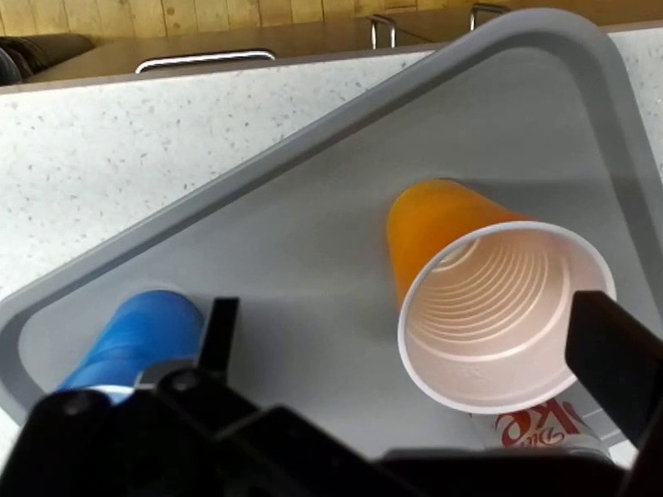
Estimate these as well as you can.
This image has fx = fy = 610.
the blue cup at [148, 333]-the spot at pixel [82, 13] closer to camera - the blue cup at [148, 333]
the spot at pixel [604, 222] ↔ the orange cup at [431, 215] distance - 14.8 cm
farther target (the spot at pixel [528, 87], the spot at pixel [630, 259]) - the spot at pixel [630, 259]
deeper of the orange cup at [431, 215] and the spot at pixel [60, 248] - the spot at pixel [60, 248]
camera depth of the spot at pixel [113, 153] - 33.6 cm
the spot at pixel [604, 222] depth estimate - 38.6 cm
